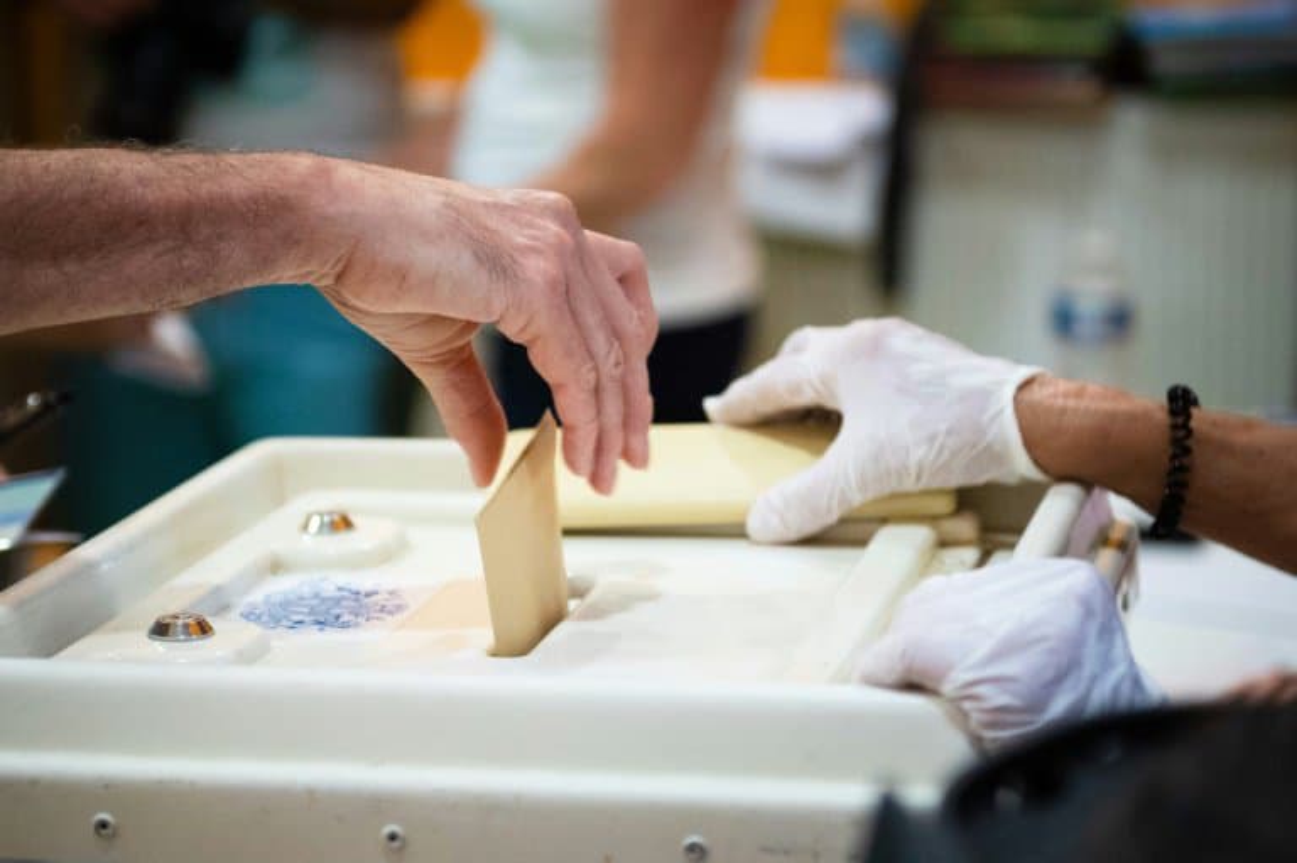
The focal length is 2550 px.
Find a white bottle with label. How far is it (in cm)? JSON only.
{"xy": [1093, 314], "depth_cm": 254.6}
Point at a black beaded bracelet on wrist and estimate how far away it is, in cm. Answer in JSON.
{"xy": [1177, 460], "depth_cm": 128.4}
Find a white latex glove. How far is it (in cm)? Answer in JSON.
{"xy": [882, 419], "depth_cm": 126.5}
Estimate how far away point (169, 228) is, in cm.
111.8
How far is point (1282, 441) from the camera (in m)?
1.298
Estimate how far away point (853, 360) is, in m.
1.291
